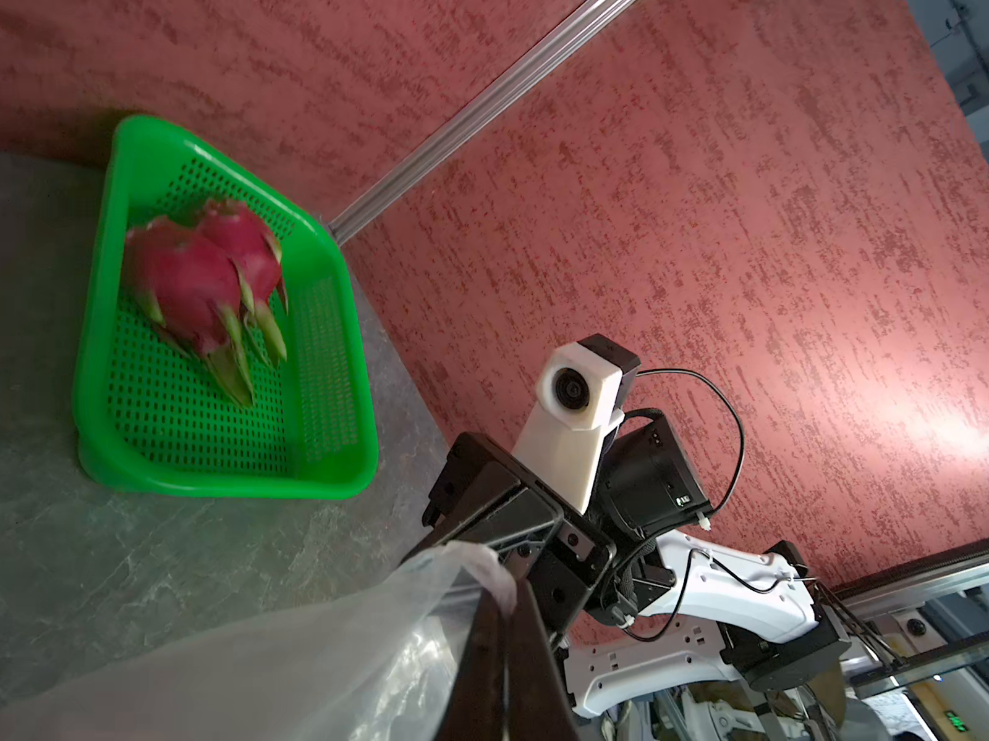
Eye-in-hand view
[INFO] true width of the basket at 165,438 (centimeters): 28.4
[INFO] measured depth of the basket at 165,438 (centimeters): 38.1
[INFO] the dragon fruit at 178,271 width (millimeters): 89
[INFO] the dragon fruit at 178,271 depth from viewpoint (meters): 0.379
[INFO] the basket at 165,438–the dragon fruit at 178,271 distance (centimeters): 14.4
